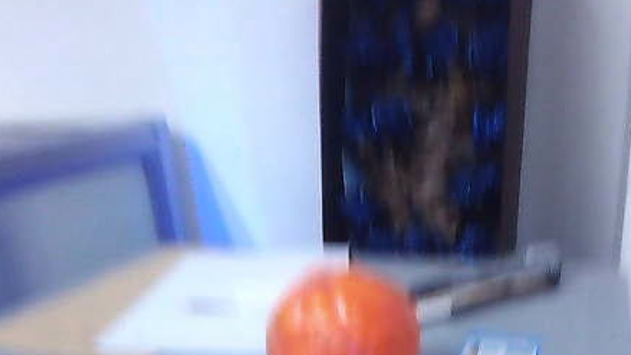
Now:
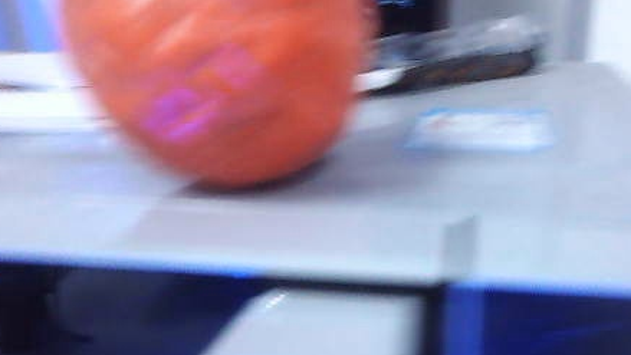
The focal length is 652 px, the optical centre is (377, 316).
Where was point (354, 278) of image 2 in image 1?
out of view
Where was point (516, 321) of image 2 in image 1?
out of view
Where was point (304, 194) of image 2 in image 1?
out of view
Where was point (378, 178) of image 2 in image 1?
out of view
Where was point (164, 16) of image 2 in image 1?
out of view
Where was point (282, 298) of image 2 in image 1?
out of view
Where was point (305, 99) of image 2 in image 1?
out of view
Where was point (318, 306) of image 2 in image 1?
out of view
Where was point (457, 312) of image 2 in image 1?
out of view
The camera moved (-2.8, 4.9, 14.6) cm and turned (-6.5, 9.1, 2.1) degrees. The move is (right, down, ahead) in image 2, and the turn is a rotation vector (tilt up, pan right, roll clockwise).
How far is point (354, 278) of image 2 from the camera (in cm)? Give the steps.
In image 1: out of view, so can't triangulate
Depth by eye: about 13.1 cm
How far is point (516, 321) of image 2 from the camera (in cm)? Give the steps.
In image 1: out of view, so can't triangulate
Depth by eye: about 13.2 cm
